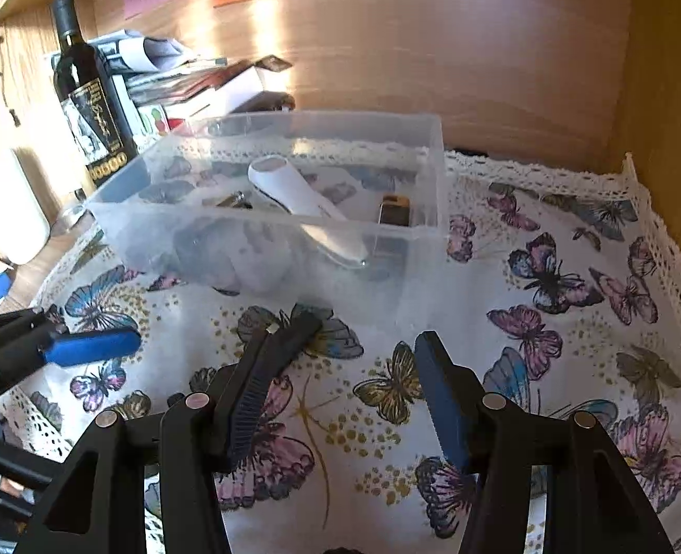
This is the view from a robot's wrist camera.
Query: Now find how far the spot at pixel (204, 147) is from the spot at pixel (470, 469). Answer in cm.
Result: Approximately 37.5 cm.
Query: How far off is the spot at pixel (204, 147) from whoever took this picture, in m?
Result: Approximately 0.324 m.
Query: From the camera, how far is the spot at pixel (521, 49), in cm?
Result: Approximately 24.8 cm.
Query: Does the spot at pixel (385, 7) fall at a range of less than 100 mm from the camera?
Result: No.
